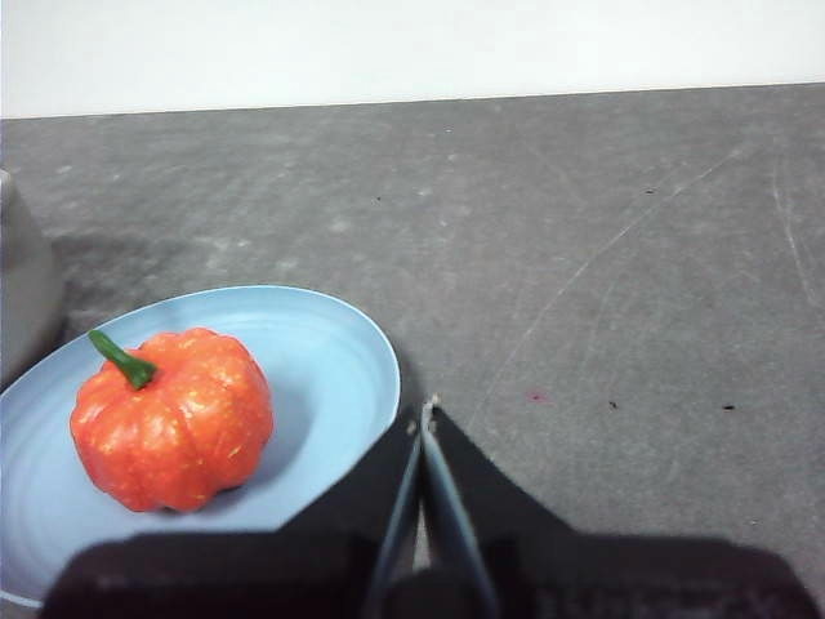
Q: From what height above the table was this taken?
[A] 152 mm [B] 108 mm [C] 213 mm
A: C
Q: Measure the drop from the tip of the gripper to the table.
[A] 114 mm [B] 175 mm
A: A
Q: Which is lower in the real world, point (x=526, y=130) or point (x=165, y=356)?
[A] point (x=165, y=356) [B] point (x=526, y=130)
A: B
